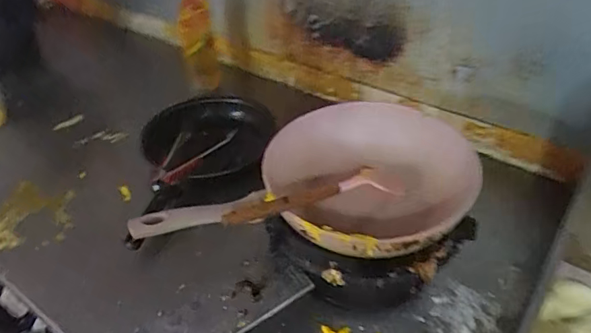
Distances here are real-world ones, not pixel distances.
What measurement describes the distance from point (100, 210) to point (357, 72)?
68.6 centimetres

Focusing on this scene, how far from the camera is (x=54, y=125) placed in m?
1.237

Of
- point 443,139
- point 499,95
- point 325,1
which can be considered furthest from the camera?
point 325,1

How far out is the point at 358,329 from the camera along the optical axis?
0.727 metres

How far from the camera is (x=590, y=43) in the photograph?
2.496 ft

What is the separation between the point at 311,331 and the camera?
73.0 centimetres

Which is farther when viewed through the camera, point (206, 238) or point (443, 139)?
point (206, 238)

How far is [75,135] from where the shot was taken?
1.211 m

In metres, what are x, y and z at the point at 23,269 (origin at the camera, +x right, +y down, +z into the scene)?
(-0.465, 0.177, 0.823)

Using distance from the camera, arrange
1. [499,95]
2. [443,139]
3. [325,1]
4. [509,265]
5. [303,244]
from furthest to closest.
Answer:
[325,1] > [499,95] > [509,265] > [443,139] > [303,244]

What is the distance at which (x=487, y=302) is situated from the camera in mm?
760

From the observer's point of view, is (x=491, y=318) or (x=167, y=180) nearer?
(x=491, y=318)

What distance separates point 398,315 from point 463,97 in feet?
1.607

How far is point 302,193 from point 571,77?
0.519 m

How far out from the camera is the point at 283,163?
0.775m

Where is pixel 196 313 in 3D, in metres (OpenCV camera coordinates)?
(-0.140, 0.207, 0.680)

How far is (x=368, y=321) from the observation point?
2.419 ft

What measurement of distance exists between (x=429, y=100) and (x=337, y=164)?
389 millimetres

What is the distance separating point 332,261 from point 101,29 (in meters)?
1.319

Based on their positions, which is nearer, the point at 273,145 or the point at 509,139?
the point at 273,145

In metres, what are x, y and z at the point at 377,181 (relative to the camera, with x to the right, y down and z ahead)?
(0.123, 0.023, 0.723)

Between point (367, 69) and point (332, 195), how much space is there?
19.04 inches

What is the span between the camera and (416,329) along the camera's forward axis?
2.370ft
